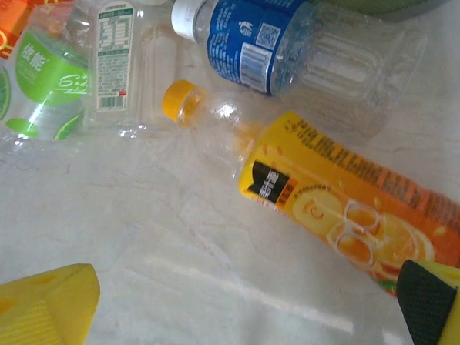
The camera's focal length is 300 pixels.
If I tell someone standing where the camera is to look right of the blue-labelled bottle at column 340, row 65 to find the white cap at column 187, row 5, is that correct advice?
no

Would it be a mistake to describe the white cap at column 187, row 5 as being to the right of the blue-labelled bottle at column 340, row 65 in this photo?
yes

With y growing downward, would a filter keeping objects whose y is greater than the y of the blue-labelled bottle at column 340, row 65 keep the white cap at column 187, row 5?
no

